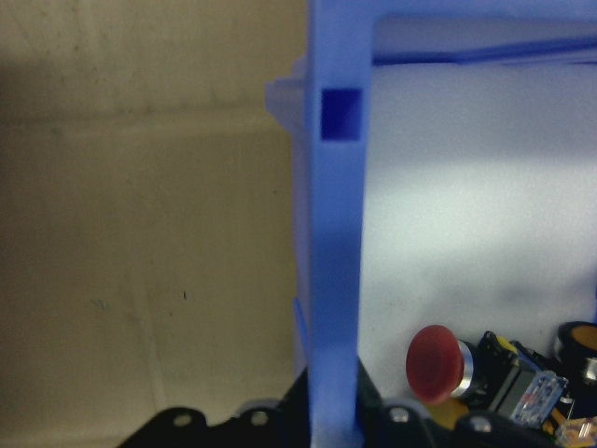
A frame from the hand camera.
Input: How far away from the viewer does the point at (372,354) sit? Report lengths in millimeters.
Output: 257
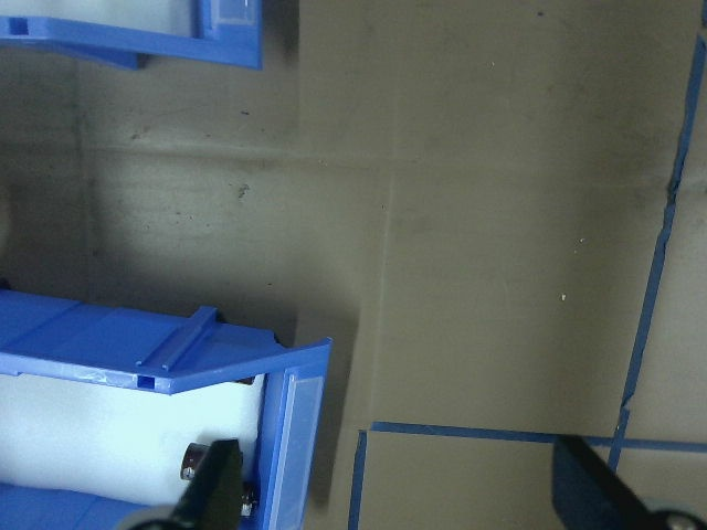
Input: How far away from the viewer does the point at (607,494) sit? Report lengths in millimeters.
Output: 113
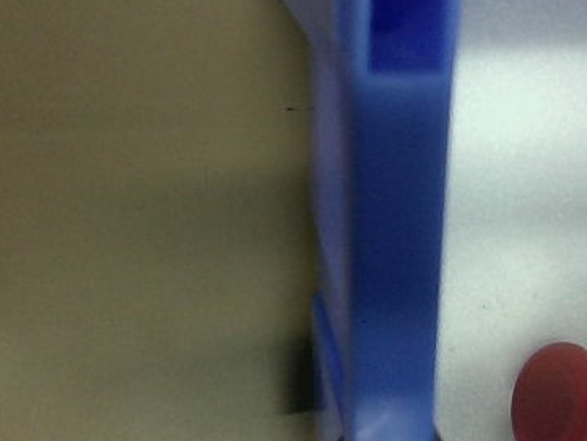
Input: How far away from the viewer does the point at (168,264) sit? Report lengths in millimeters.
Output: 219
